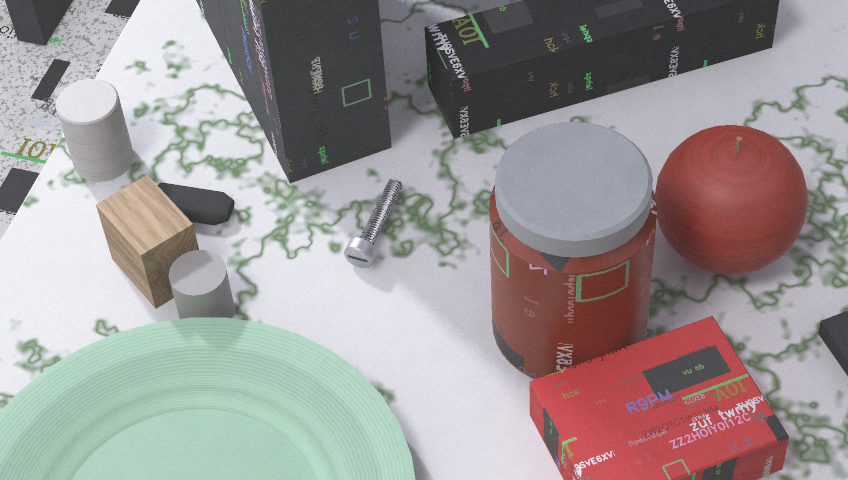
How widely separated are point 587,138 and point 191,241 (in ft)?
0.662

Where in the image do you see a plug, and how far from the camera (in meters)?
[200,203], 0.871 meters

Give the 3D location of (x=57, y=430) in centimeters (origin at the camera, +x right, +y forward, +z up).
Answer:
(-16.6, 78.8, -8.6)

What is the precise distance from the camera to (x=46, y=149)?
2172 mm

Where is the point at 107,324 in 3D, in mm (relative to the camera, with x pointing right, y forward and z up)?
(-152, 837, -41)

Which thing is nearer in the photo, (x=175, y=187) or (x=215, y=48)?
(x=175, y=187)

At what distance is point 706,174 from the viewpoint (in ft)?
2.614

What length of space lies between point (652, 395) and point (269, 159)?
0.251m

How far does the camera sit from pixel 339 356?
0.799 meters

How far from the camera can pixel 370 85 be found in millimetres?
859

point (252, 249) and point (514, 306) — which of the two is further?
point (252, 249)

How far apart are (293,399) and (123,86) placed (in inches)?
9.29

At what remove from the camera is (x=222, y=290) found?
2.676 feet

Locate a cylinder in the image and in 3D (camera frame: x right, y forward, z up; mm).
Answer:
(95, 129), at (-163, 864, 55)

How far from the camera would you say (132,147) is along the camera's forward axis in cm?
90.9

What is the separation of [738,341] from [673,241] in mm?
56

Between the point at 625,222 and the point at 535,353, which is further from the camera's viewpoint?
the point at 535,353

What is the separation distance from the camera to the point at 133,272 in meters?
0.840

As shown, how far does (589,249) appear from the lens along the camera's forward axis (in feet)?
2.369
